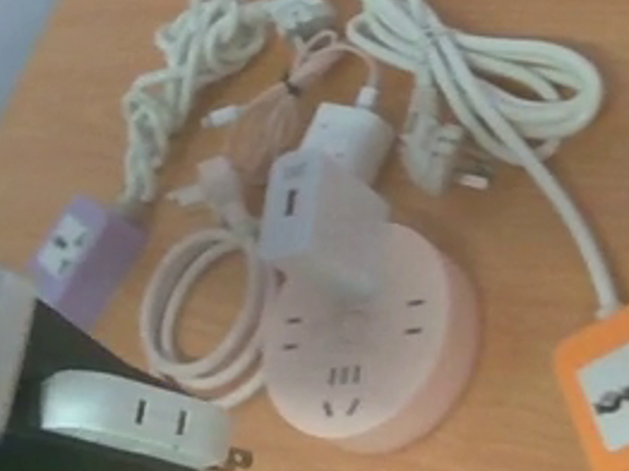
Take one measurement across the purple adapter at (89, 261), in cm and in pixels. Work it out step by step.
Real size ≈ 5.3 cm
Edges: (49, 236), (122, 282)
Size in the image = √((122 - 49)² + (282 - 236)²) = 86 px
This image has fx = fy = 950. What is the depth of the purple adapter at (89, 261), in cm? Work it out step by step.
Distance from the camera = focal length × real size / size in the image = 950 × 5.3 / 86 = 58.5 cm
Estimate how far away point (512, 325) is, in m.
0.40
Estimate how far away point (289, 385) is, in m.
0.42
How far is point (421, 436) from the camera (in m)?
0.40
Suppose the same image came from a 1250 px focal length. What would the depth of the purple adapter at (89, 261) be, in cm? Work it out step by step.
Distance from the camera = focal length × real size / size in the image = 1250 × 5.3 / 86 = 77.0 cm
